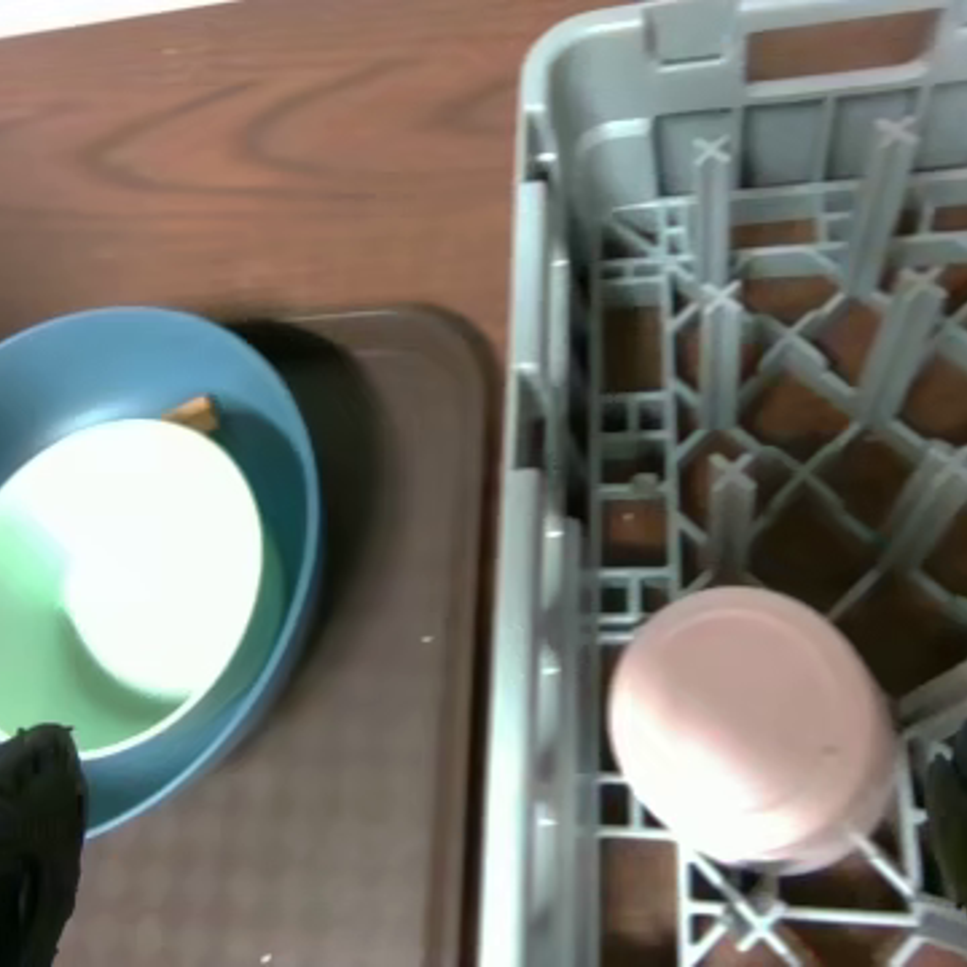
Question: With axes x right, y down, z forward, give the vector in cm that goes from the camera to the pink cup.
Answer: (5.5, 5.3, 19.0)

